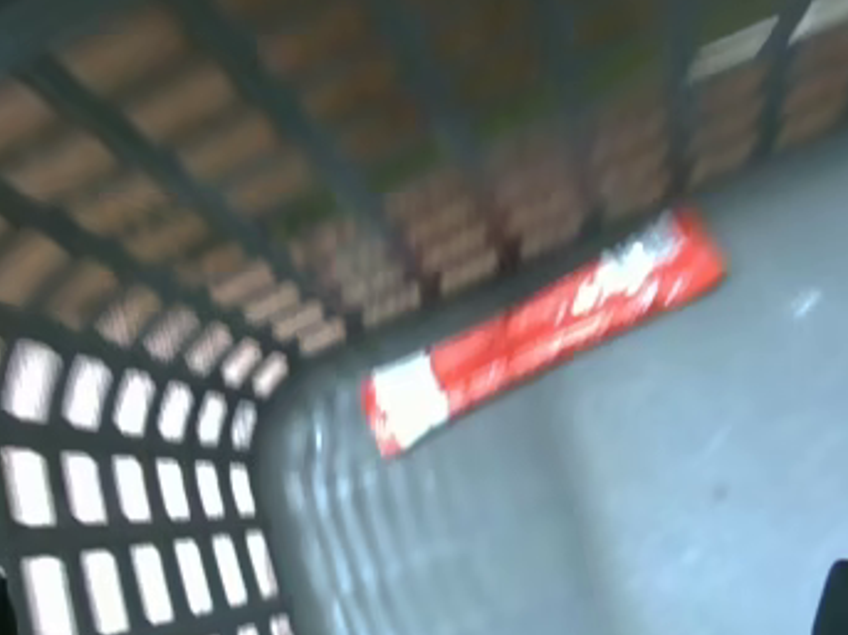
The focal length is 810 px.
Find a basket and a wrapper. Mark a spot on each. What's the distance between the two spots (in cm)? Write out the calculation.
Basket: at (122, 201), depth ≈ 20.2 cm
Wrapper: at (540, 334), depth ≈ 33.0 cm
Difference across the image ≈ 13.0 cm
Depth difference = 33.0 − 20.2 = 12.8 cm
Straight-line distance = √(difference across the image² + depth difference²) = √(13.0² + 12.8²) = 18.2 cm
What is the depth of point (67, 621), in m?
0.21
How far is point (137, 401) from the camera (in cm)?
27.8
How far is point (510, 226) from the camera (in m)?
0.29
